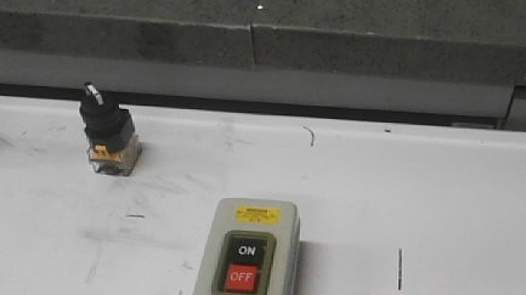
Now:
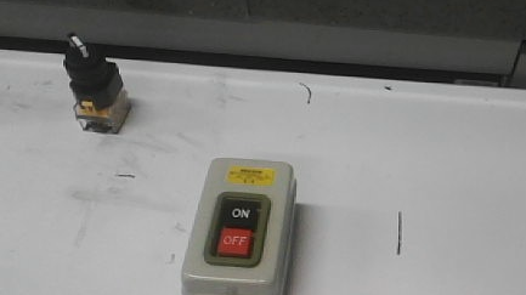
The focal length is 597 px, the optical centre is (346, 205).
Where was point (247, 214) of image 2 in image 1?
[253, 251]
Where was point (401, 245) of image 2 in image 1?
[402, 281]
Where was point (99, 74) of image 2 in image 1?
[112, 120]
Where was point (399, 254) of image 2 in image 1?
[400, 289]
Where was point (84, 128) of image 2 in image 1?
[96, 170]
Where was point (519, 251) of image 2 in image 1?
[516, 287]
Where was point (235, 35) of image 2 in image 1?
[242, 83]
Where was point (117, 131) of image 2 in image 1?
[128, 174]
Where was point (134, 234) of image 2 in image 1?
[143, 272]
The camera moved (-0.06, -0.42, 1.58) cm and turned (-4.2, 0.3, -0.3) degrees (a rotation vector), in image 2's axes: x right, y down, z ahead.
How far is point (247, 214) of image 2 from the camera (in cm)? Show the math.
Same point in image 1: (253, 251)
Lens distortion: small
Without the rotation = (253, 251) rotated by (4.2, -0.3, 0.3) degrees = (250, 207)
Shift in y = 207 - 214 = -7 px, too small to triangulate
Depth by eye ≈ 36.0 cm
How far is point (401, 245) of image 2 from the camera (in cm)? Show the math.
Same point in image 1: (402, 281)
Lens distortion: small
Without the rotation = (402, 281) rotated by (4.2, -0.3, 0.3) degrees = (398, 237)
Shift in y = 237 - 245 = -8 px, too small to triangulate
Depth by eye ≈ 41.6 cm
